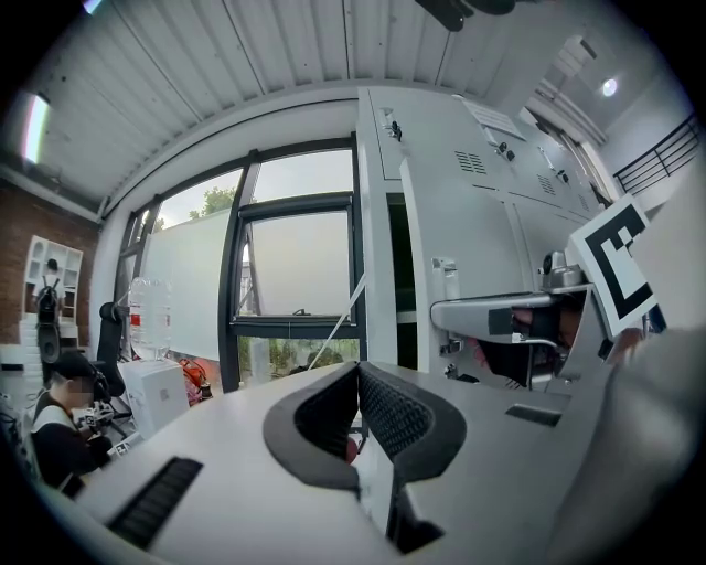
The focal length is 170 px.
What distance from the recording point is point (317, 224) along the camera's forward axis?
3.715 ft

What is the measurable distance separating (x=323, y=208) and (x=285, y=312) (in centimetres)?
77.7

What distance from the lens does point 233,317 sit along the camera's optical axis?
3.112 ft

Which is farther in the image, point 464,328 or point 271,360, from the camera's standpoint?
point 271,360

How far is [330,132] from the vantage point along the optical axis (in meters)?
1.129

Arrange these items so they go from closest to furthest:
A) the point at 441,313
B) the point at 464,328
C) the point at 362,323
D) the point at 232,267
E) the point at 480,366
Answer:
the point at 464,328
the point at 441,313
the point at 480,366
the point at 362,323
the point at 232,267

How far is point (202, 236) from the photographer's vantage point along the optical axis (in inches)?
44.58

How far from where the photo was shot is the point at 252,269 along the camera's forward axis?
1.136 m

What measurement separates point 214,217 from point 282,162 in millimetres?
778

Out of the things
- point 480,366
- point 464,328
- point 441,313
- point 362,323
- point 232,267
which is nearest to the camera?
point 464,328

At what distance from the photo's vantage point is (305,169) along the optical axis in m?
1.216

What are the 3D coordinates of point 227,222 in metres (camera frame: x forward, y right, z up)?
(1.127, -1.026, 0.484)

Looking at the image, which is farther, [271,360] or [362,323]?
[271,360]

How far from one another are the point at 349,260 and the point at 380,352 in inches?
32.01

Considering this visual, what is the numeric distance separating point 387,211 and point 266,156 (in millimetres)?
1655

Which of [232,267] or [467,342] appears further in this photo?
[232,267]

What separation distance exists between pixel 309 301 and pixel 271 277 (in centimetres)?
33.8

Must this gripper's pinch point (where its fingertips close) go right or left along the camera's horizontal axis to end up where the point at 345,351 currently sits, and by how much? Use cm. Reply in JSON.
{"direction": "left", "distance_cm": 5.9}

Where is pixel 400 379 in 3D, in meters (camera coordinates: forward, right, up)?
(0.080, 0.025, -0.052)

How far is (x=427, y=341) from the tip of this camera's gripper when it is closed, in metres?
0.082

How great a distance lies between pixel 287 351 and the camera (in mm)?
1048

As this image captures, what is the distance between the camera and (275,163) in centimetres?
125.0

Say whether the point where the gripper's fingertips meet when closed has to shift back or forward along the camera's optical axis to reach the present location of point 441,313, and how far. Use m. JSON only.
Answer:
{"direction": "forward", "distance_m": 0.030}

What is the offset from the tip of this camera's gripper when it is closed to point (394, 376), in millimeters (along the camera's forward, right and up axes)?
(-27, 14, 1)

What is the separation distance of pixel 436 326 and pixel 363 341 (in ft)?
2.584

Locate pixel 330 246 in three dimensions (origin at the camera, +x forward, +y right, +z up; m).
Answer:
(1.108, -0.159, 0.238)

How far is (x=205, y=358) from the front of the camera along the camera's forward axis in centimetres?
98.2
